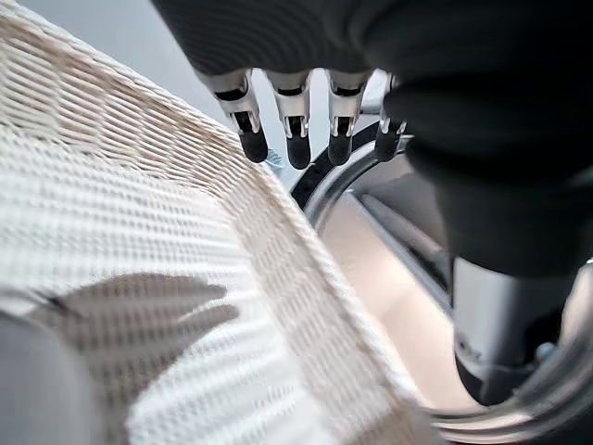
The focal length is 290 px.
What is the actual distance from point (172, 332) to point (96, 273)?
5.8cm

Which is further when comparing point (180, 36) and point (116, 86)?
point (116, 86)

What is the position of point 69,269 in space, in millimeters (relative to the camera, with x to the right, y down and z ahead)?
(-134, 18, 167)

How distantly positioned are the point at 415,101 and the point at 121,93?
240 millimetres

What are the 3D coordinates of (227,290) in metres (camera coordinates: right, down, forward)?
(-0.066, 0.045, 0.251)

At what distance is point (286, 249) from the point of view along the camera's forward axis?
0.928 ft

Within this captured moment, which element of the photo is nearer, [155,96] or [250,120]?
[250,120]

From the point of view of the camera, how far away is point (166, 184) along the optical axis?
0.930 feet

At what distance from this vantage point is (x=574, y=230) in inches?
2.86

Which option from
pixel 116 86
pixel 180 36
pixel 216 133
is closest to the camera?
pixel 180 36

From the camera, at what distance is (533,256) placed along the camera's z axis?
0.081m

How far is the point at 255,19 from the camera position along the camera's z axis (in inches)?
2.61

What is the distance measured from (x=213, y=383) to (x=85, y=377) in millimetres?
71

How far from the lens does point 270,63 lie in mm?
82

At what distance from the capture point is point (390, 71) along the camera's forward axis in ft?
0.225

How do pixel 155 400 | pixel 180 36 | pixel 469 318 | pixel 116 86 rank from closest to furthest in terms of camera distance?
pixel 180 36 < pixel 469 318 < pixel 155 400 < pixel 116 86

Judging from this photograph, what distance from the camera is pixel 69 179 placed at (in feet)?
0.684

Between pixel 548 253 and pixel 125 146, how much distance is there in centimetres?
28.8

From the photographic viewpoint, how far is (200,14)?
0.068 metres

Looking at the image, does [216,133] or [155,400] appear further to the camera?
[216,133]

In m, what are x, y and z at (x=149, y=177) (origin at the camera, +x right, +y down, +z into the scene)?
(-0.145, -0.057, 0.275)

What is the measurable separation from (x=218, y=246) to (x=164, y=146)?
4.05 inches

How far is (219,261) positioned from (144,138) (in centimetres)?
12.5
